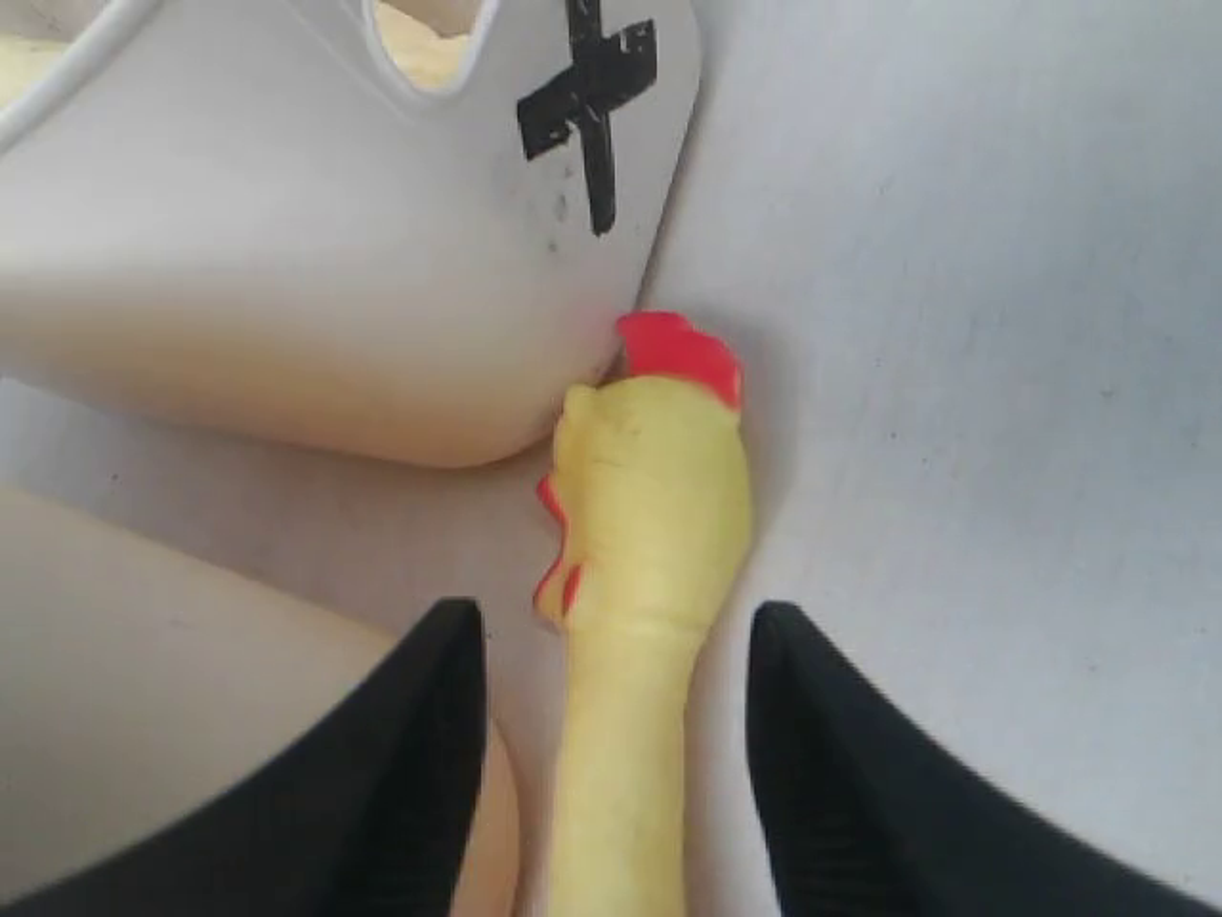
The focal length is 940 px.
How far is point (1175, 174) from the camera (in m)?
0.20
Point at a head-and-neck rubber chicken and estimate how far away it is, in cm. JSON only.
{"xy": [646, 488], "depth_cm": 18.4}
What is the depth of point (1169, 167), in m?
0.20
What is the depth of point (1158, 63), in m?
0.21
